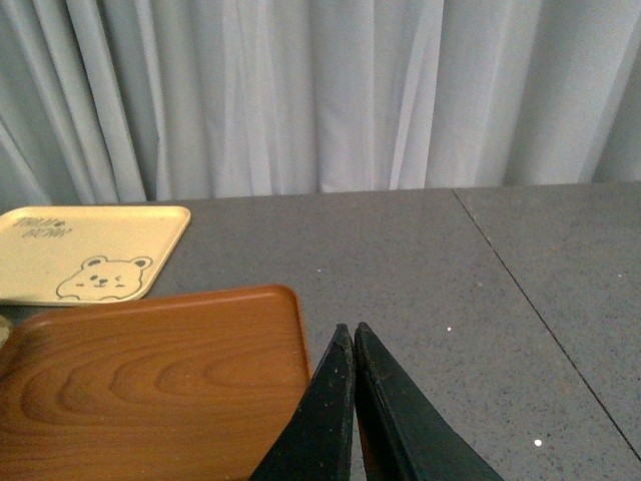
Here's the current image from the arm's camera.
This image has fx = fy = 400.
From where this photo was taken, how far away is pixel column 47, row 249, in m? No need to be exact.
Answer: 0.56
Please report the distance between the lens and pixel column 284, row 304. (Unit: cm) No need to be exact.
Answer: 46
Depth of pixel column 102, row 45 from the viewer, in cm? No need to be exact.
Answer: 54
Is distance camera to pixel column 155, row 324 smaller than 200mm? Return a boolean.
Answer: false
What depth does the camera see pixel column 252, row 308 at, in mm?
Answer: 455
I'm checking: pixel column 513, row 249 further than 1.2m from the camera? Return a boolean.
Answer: false
